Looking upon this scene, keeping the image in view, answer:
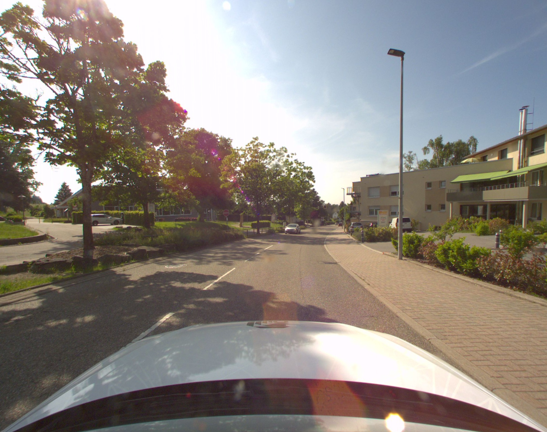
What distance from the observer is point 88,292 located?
220 inches

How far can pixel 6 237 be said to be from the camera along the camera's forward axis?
51.0ft

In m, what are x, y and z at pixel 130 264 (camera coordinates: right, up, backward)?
(-5.29, -1.78, -9.10)

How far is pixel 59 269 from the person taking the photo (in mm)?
7628

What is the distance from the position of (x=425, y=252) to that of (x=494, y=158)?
31710 millimetres

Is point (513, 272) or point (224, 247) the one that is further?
point (224, 247)

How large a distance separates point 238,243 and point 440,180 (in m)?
28.2

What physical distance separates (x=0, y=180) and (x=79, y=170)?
9069 centimetres

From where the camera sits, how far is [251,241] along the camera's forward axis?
21.6 metres

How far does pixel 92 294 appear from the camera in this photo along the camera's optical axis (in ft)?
17.9

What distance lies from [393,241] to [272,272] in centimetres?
683

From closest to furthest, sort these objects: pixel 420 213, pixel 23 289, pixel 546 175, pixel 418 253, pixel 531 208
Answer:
pixel 23 289 < pixel 418 253 < pixel 546 175 < pixel 531 208 < pixel 420 213

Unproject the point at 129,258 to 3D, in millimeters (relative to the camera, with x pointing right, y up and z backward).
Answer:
(-5591, -1613, -9570)

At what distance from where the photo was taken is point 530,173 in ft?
83.1

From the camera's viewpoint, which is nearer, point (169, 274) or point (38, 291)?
point (38, 291)

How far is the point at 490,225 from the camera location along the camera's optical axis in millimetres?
21450

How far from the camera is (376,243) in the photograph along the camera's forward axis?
713 inches

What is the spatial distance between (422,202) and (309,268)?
3215 centimetres

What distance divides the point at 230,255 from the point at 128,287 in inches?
249

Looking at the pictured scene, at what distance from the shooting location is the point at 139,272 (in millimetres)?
7942

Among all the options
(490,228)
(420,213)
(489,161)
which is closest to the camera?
(490,228)

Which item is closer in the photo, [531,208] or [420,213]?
[531,208]

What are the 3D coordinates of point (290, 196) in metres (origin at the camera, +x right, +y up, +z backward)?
(2.96, 3.32, -45.79)
